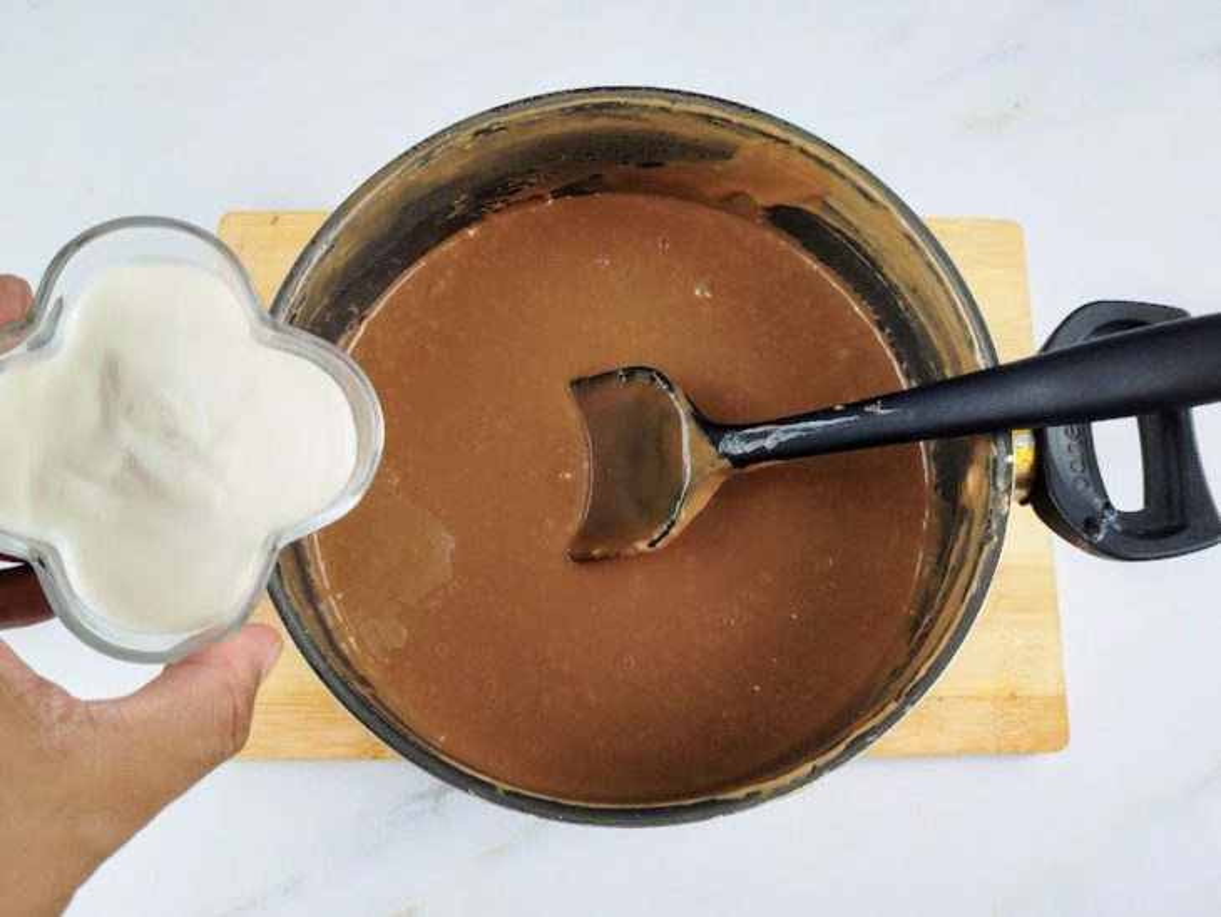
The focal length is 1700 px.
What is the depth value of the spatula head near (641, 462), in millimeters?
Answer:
528 mm.
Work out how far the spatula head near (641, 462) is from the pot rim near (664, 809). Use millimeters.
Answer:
107 mm.
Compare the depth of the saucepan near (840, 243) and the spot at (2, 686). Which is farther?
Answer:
The saucepan near (840, 243).
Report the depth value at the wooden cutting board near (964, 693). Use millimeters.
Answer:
586 mm.
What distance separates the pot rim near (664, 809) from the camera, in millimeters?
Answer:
490 mm.
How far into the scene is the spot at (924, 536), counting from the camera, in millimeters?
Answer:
541 mm.
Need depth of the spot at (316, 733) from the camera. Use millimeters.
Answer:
582 mm.
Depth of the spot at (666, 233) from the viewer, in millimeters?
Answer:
554 mm.
